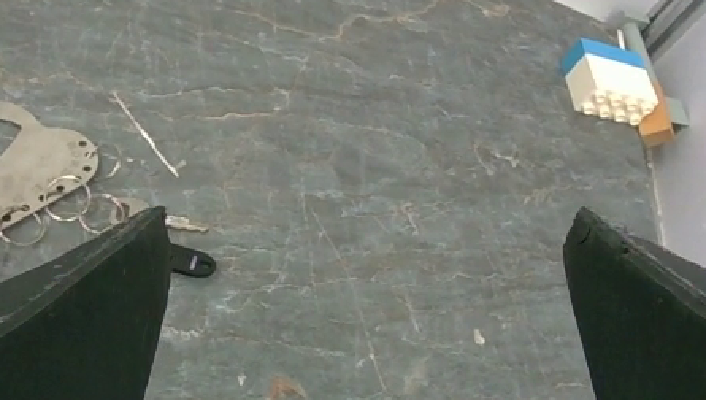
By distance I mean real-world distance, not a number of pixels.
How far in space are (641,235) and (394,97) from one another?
0.694 ft

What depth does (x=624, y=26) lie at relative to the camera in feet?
2.161

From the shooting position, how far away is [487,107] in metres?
0.524

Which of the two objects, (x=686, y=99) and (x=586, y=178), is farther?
(x=686, y=99)

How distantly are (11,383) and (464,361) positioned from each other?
1.106 feet

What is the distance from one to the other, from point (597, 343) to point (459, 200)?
1.104ft

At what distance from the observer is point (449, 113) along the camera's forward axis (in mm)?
507

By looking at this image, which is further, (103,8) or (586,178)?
(586,178)

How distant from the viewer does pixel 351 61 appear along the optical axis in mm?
498

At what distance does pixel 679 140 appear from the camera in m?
0.593

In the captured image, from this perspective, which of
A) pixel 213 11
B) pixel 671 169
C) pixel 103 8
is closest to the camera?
pixel 103 8

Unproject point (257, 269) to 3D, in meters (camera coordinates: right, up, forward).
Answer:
(-0.052, -0.037, 0.385)

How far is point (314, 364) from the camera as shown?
36.8cm

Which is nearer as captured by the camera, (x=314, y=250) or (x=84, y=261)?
(x=84, y=261)

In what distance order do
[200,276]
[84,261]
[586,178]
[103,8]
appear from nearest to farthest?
[84,261], [200,276], [103,8], [586,178]

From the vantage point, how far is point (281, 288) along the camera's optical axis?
1.258 ft

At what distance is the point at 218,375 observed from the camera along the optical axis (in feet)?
1.139

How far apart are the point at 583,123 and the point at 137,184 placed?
35.8 centimetres

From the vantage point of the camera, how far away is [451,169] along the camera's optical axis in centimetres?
47.6

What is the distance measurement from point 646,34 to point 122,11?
49.9 centimetres

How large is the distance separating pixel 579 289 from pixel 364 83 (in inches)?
14.47

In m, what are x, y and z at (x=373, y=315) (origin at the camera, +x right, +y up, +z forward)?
(0.012, -0.064, 0.395)

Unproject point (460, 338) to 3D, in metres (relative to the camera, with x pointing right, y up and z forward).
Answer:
(0.063, -0.080, 0.406)
